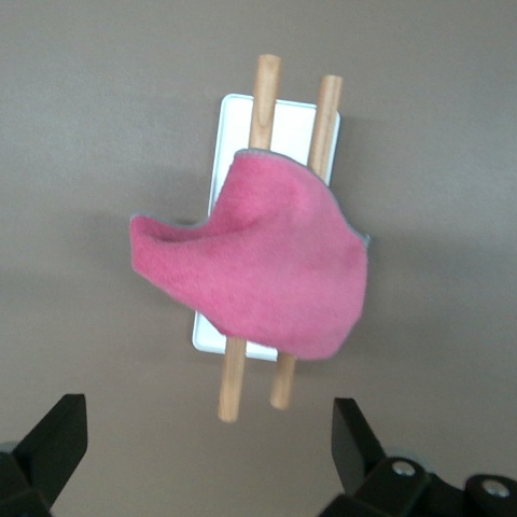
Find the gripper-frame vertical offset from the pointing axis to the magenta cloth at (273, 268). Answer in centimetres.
5.0 cm up
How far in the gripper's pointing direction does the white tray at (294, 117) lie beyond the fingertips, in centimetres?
23.0 cm
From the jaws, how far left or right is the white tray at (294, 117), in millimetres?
62 mm right
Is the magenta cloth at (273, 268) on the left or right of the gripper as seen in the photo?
right
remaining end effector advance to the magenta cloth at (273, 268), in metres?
0.100 m
